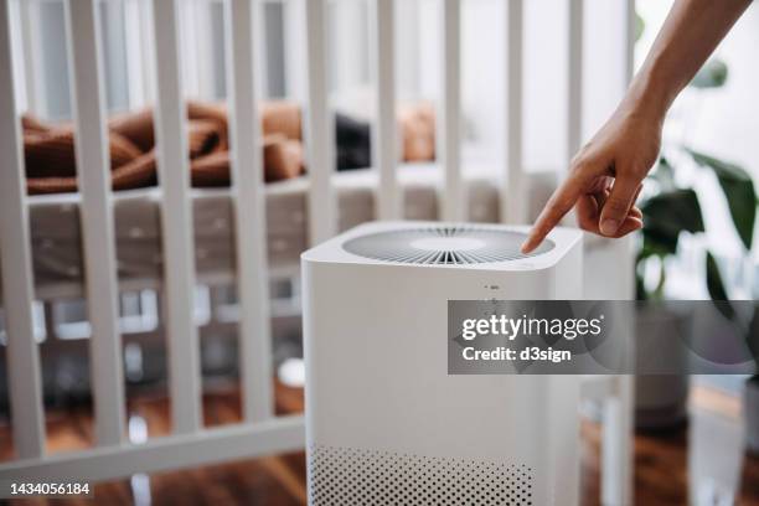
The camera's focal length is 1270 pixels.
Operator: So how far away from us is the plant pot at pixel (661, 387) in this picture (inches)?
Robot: I'd estimate 90.2 inches.
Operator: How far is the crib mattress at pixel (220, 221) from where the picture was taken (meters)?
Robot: Roughly 1.762 meters from the viewpoint.
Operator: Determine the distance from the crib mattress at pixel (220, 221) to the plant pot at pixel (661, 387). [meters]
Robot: They're about 0.946 meters apart.
